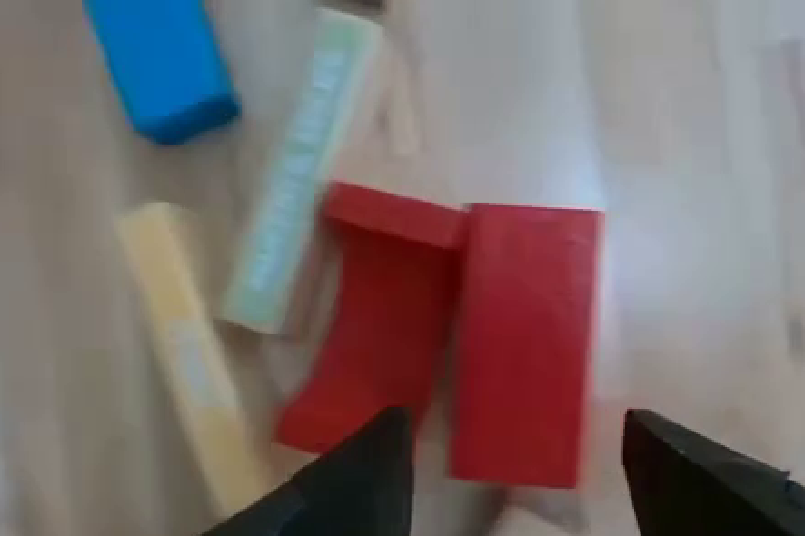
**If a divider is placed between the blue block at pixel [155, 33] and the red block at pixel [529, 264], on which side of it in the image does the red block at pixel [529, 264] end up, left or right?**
Right.

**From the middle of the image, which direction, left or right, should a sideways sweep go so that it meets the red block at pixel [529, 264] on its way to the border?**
Right.

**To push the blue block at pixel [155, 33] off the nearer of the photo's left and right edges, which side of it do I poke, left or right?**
Right.

